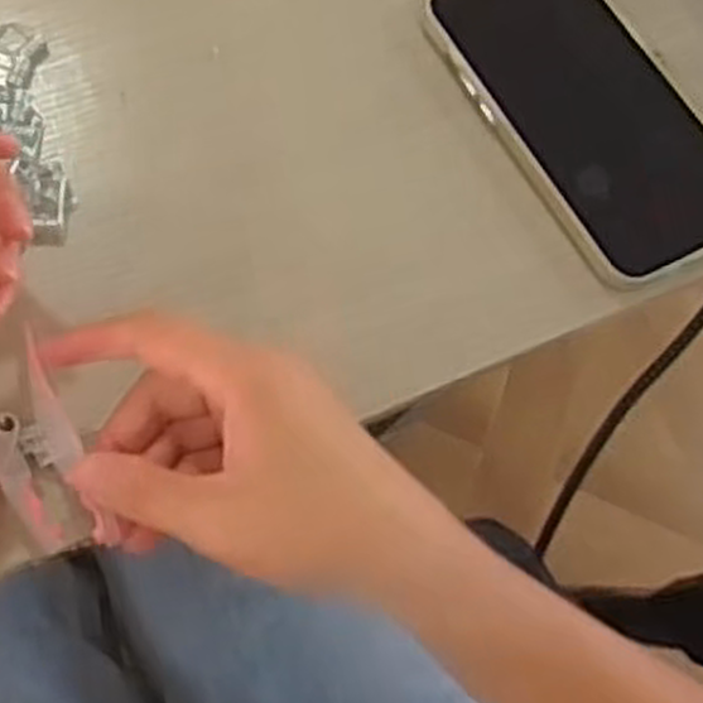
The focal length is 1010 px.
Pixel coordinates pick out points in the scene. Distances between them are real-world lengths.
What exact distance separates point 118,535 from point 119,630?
0.14 m

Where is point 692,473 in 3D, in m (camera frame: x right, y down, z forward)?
(0.345, 0.120, 1.180)

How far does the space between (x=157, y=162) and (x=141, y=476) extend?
142mm

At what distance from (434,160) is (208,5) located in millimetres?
117

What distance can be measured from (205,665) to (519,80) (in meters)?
0.27

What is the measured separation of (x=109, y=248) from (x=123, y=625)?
16.9 cm

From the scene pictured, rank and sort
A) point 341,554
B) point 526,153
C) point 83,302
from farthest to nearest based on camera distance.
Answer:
point 526,153, point 83,302, point 341,554

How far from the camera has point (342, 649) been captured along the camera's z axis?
426 millimetres

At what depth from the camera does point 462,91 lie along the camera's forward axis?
0.42m

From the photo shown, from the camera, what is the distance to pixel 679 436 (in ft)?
3.87

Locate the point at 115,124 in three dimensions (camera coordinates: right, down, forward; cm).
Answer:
(-9.6, -9.2, 39.7)

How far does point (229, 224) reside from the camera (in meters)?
0.39

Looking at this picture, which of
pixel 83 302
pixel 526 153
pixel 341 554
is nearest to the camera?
pixel 341 554

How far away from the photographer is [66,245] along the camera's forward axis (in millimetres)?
379

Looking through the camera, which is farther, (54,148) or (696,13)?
(696,13)

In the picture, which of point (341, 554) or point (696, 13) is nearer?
point (341, 554)

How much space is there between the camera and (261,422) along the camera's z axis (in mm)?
305

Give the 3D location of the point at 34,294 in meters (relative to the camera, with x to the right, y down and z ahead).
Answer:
(-0.119, -0.021, 0.369)

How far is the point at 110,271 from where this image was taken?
1.243 ft

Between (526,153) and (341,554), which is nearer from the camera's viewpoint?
(341,554)

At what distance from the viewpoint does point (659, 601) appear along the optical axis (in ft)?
1.95

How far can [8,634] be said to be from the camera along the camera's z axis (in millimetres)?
391

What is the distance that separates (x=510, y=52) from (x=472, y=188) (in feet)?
0.20
